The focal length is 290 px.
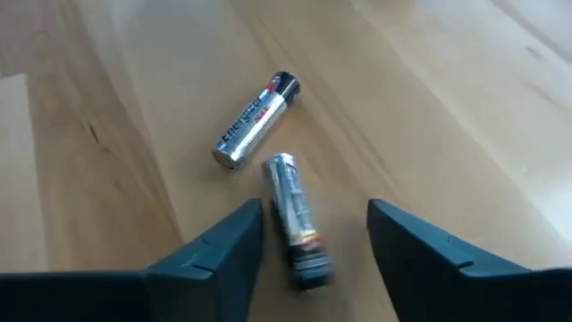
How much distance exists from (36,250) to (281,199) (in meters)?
0.089

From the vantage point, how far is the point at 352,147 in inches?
5.17

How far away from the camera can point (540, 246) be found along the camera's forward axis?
115 mm

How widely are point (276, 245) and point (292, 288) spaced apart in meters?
0.016

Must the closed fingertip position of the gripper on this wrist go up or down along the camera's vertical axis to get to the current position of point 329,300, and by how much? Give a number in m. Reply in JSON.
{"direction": "down", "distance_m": 0.030}

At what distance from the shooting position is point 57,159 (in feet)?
0.391

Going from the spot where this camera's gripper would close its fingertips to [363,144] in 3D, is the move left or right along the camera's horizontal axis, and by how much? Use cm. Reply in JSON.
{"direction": "right", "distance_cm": 2.2}

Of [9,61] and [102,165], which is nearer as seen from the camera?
[102,165]

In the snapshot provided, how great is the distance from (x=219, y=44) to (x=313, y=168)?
8.8cm

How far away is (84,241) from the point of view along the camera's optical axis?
0.343 feet

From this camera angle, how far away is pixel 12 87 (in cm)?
13.5

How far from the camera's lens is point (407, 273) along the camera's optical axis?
7.7 centimetres

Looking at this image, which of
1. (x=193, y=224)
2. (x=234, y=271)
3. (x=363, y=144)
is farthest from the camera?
(x=363, y=144)

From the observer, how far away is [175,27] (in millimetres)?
161

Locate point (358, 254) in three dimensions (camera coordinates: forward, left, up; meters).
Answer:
(0.109, -0.025, -0.035)

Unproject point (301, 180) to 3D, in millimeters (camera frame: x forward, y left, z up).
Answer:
(122, -4, -8)

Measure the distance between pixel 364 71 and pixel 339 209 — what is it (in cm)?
8.0

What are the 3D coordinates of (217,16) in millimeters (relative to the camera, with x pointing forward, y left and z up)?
(167, 43, 84)

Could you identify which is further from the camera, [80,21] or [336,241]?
[80,21]

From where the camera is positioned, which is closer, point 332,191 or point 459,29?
point 332,191

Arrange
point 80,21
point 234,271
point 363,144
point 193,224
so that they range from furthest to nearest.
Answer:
point 80,21, point 363,144, point 193,224, point 234,271

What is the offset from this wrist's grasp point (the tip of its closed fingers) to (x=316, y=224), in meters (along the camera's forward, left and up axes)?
(0.004, 0.001, -0.006)

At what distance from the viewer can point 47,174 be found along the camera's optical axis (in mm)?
116

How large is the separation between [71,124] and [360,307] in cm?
14.1

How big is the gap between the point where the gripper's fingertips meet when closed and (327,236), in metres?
0.011

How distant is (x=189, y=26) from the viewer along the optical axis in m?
0.162

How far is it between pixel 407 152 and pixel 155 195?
0.360 ft
